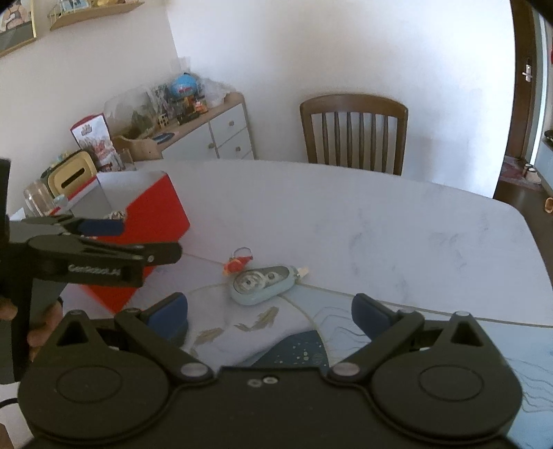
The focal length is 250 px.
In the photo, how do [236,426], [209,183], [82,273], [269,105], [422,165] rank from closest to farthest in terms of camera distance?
[236,426] → [82,273] → [209,183] → [422,165] → [269,105]

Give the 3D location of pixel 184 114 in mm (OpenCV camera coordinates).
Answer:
(-386, -541, 1011)

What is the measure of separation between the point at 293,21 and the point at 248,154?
713mm

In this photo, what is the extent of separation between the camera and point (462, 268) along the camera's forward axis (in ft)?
0.888

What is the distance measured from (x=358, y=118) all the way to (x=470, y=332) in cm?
107.6

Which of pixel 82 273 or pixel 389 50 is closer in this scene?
pixel 82 273

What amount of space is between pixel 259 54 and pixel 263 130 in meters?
0.400

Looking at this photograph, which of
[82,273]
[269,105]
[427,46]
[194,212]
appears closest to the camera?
[82,273]

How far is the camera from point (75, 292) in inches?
14.20

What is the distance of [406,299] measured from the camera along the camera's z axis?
0.859 ft

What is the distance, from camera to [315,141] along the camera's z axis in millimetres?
1061

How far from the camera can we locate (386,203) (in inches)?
15.45

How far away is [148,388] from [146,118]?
3.710 ft

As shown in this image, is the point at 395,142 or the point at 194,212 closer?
the point at 194,212

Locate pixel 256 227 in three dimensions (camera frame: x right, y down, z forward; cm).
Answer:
(-2.2, -1.3, 40.5)

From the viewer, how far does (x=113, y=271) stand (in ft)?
0.450

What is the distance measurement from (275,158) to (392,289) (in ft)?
3.767

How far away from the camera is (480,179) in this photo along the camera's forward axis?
893mm

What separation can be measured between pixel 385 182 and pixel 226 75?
1.042 meters

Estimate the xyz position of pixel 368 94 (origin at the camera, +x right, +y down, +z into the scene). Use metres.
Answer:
(0.412, -0.596, 0.908)

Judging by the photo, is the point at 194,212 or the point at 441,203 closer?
the point at 441,203

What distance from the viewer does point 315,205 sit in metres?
0.422

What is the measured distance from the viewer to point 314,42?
33.00 inches
